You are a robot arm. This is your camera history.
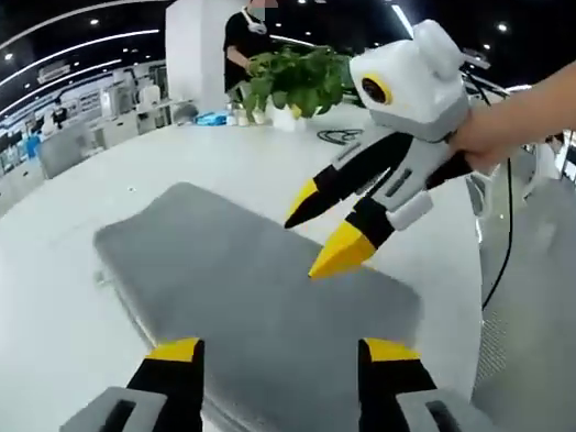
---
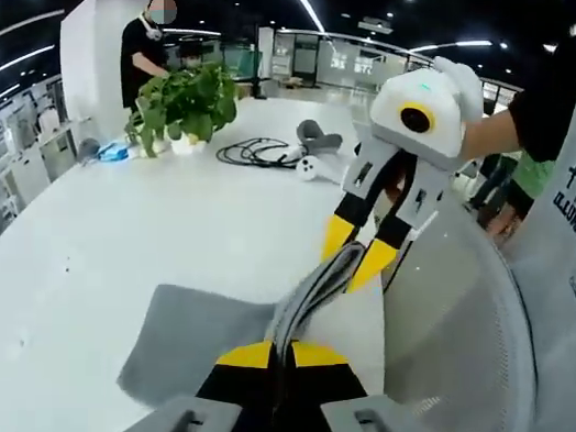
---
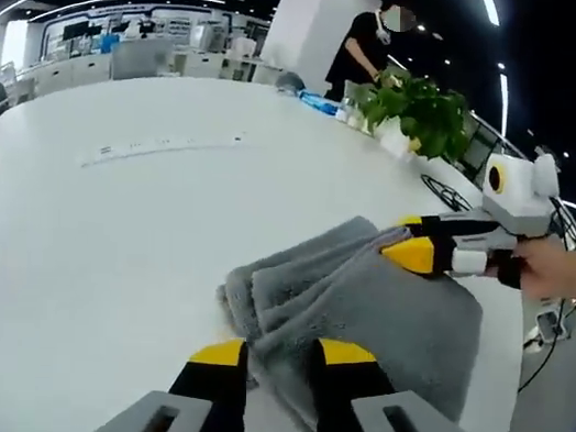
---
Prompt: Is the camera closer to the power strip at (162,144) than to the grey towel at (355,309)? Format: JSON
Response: {"value": false}

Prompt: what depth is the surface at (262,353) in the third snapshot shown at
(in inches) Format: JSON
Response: {"value_in": 4.0}

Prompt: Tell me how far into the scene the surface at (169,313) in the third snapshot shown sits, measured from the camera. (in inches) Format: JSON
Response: {"value_in": 4.9}

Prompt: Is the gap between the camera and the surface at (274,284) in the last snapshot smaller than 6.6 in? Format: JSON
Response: {"value": true}

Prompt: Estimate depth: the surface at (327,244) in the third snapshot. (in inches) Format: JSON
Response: {"value_in": 7.1}

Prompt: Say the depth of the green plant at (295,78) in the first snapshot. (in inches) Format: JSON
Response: {"value_in": 23.3}

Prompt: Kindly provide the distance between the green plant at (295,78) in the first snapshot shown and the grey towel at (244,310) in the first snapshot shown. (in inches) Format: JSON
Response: {"value_in": 24.8}

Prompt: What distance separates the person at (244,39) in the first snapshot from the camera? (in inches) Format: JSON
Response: {"value_in": 48.5}

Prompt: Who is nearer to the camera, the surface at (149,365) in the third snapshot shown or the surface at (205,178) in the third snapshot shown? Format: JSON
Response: {"value": "surface at (149,365) in the third snapshot shown"}

